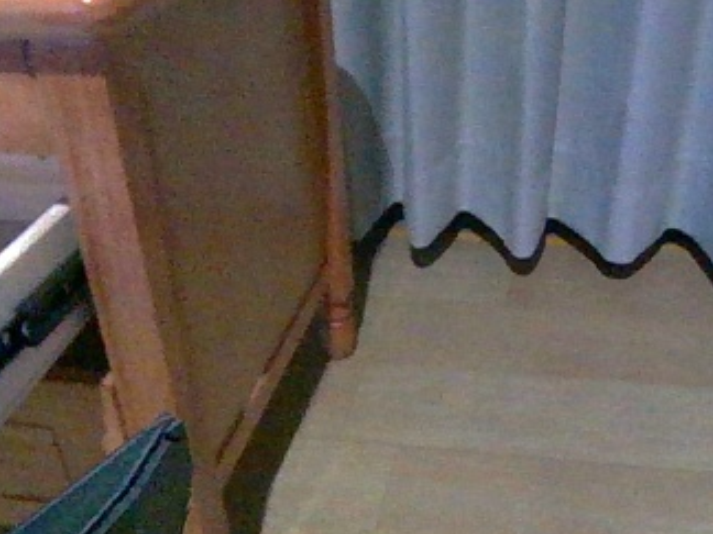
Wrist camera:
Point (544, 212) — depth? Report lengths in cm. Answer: 106.2
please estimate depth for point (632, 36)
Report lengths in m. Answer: 0.934
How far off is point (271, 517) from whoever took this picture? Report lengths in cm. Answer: 79.5
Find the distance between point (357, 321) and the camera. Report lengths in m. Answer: 1.039
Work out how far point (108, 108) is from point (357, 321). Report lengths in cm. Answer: 62.0
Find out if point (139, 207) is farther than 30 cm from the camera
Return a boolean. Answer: True
